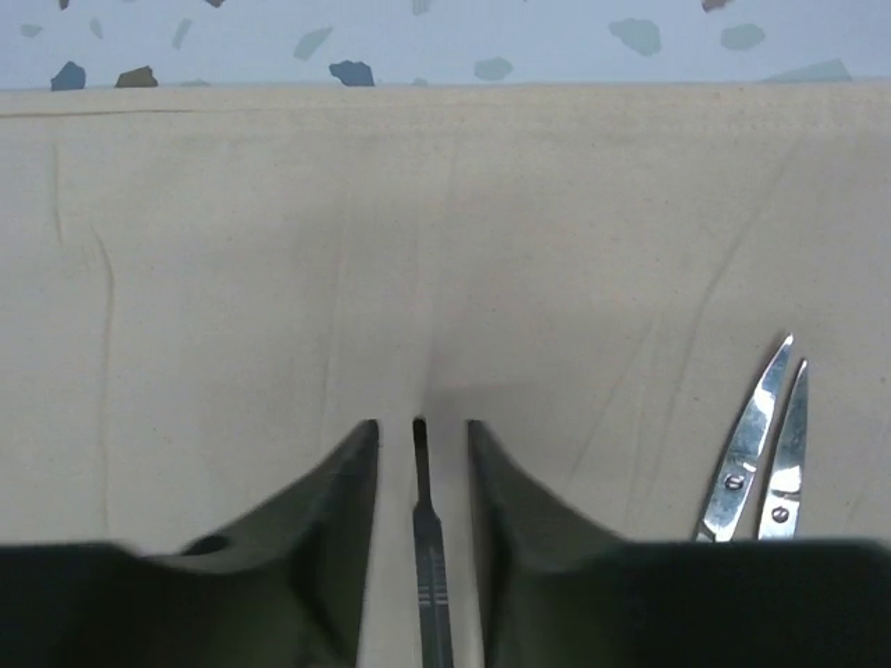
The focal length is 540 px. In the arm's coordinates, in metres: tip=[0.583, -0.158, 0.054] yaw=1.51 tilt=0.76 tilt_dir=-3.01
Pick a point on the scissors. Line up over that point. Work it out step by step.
Scissors: at (781, 507)
Spot straight below the gripper: (445, 403)
Offset right in the picture ≈ 0.105 m
Offset up in the picture ≈ -0.029 m
Picture right, in the arm's axes = (cos(yaw), sin(yaw)) = (cos(1.51), sin(1.51)) = (0.061, 0.998)
Picture up, in the arm's axes = (-sin(yaw), cos(yaw)) = (-0.998, 0.061)
Move = offset right * picture right + offset up * picture up = 0.105 * (0.061, 0.998) + (-0.029) * (-0.998, 0.061) = (0.035, 0.103) m
Goal = tip + move = (0.583, -0.158) + (0.035, 0.103) = (0.618, -0.055) m
Distance to move = sqrt(0.035^2 + 0.103^2) = 0.109 m
Already lined up (within 0.02 m)? 0.109 >= 0.02, so no
